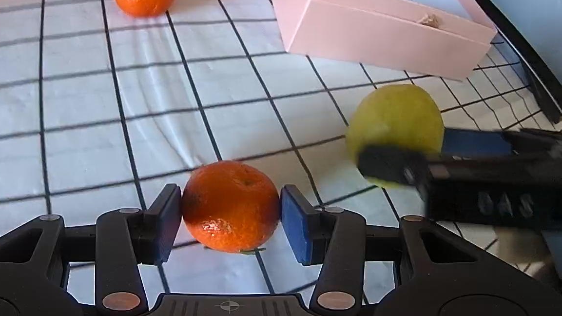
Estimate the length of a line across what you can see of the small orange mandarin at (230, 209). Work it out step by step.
Real size ~ 3.8 cm
Edge pixels: (230, 160), (230, 252)
Apparent size = 252 - 160 = 92 px
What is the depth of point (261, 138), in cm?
22.0
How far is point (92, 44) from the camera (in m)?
0.237
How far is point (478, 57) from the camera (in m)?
0.290
